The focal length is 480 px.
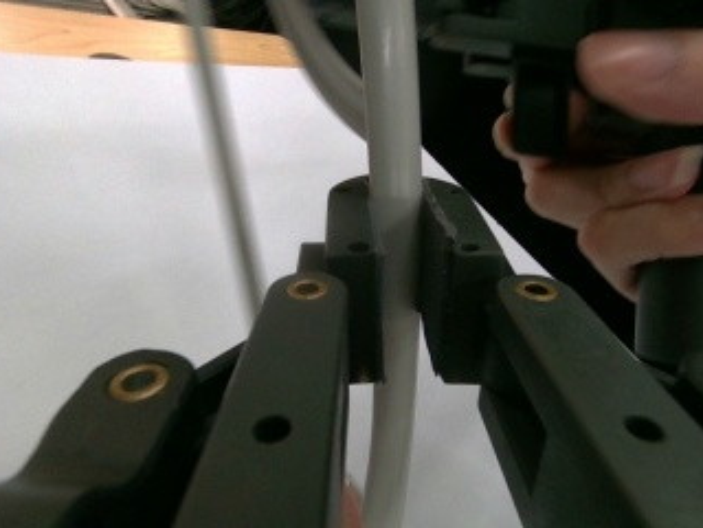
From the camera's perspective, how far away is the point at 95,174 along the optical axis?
27.9cm

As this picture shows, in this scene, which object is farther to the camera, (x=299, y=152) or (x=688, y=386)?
(x=299, y=152)

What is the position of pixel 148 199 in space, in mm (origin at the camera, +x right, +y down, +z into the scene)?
(-120, -39, 287)

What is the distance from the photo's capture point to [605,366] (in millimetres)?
60

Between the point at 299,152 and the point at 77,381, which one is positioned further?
the point at 299,152

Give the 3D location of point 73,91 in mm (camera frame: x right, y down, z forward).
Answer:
(-183, -114, 318)

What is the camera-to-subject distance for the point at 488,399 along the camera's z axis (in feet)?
0.283

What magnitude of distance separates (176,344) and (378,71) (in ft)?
0.595

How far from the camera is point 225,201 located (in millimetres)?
310

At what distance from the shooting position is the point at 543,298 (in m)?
0.076

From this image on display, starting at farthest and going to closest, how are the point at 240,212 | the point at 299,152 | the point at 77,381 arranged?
the point at 299,152 → the point at 240,212 → the point at 77,381

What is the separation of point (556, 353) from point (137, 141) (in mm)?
315

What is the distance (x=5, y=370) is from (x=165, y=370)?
171 millimetres

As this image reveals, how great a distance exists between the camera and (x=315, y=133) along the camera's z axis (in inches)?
16.91

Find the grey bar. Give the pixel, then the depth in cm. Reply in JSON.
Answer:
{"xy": [387, 133], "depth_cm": 10.0}

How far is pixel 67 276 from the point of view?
9.09 inches

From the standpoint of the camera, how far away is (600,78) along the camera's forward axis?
0.092 m

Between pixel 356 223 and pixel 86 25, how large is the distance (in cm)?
43.6
